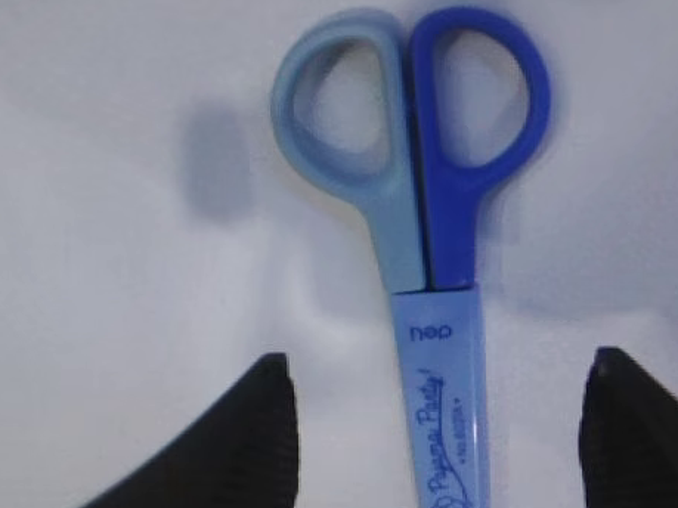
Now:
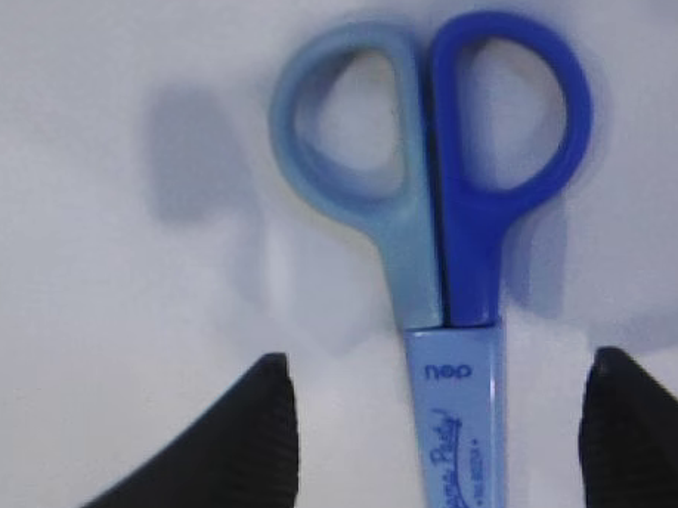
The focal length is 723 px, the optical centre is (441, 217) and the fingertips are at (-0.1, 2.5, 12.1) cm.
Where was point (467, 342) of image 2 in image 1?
[447, 304]
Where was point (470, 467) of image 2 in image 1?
[453, 425]
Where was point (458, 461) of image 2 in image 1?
[442, 420]
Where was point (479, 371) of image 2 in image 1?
[459, 331]
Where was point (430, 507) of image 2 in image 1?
[417, 467]
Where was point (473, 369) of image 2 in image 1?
[453, 330]
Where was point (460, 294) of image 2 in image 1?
[440, 260]
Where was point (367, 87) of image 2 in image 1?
[356, 78]
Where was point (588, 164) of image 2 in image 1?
[549, 141]
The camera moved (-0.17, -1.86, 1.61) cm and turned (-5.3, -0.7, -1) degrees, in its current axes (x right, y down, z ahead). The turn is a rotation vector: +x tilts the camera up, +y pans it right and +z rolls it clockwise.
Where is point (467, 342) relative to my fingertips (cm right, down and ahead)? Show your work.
Same point in image 1: (447, 304)
Lens distortion: small
Corrected for the turn = (447, 304) rotated by (5.3, 0.7, 1) degrees = (455, 237)
Shift in y = 237 - 342 = -105 px
Pixels from centre = 237 - 217 = 20 px
Depth = (focal length * move down - pixels from centre * move ahead) / shift = (723 * (-1.86) - 20 * 1.61) / (-105) = (-1344.78 - 32.2) / (-105) = -1376.98 / (-105) = 13.1 cm
Right of the camera = (x - centre x) * depth / focal length = (467 - 441) * 13.1 / 723 = 0.5 cm
Down from the camera = (y - centre y) * depth / focal length = (342 - 217) * 13.1 / 723 = 2.3 cm
Offset = (right, down, depth) - fingertips = (0.5, 2.3, 13.1) - (-0.1, 2.5, 12.1) = (0.6, -0.2, 1.0) cm
Between the fingers? maybe
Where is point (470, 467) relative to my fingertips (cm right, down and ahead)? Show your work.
Same point in image 1: (453, 425)
Lens distortion: small
Corrected for the turn = (453, 425) rotated by (5.3, 0.7, 1) degrees = (459, 355)
Shift in y = 355 - 467 = -112 px
Pixels from centre = 355 - 217 = 138 px
Depth = (focal length * move down - pixels from centre * move ahead) / shift = (723 * (-1.86) - 138 * 1.61) / (-112) = (-1344.78 - 222.18) / (-112) = -1566.96 / (-112) = 14.0 cm
Right of the camera = (x - centre x) * depth / focal length = (470 - 441) * 14.0 / 723 = 0.6 cm
Down from the camera = (y - centre y) * depth / focal length = (467 - 217) * 14.0 / 723 = 4.8 cm
Offset = (right, down, depth) - fingertips = (0.6, 4.8, 14.0) - (-0.1, 2.5, 12.1) = (0.7, 2.3, 1.9) cm
Between the fingers? no
